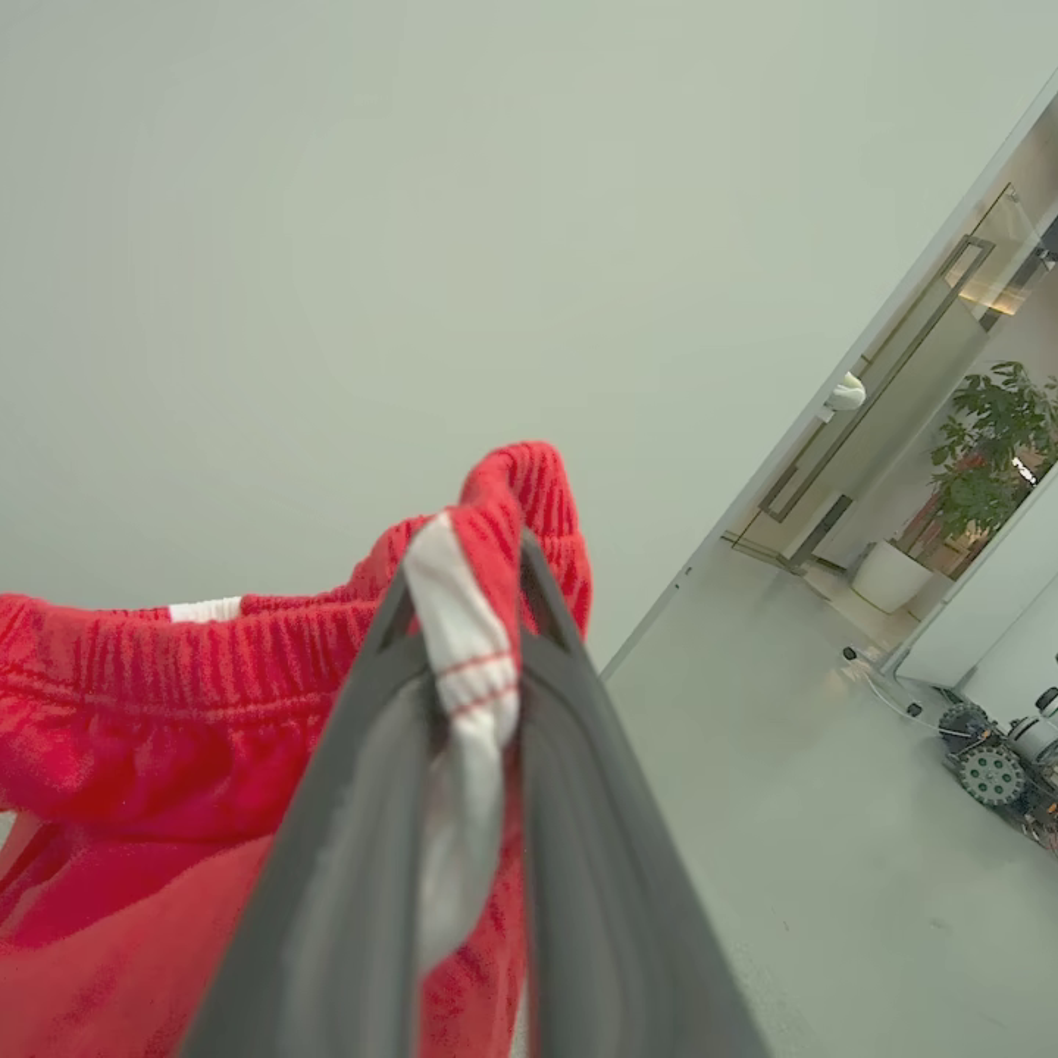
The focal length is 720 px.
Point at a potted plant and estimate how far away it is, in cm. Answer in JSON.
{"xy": [998, 450], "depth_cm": 388.6}
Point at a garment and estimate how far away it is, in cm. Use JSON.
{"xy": [116, 722], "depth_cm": 11.2}
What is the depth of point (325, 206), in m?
0.517
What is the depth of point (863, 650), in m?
3.540
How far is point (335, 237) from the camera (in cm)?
53.2
